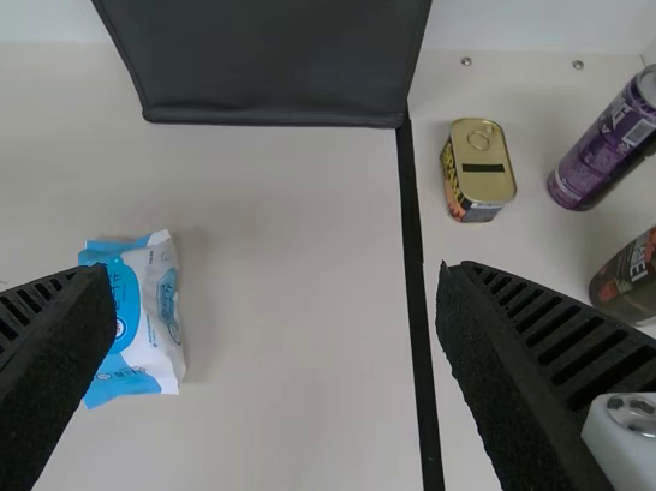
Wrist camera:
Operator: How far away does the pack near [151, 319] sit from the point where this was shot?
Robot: Roughly 383mm
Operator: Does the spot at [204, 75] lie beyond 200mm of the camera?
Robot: Yes
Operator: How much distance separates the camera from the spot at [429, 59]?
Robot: Roughly 593mm
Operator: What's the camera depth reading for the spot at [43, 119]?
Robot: Roughly 526mm
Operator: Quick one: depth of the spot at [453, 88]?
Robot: Roughly 575mm
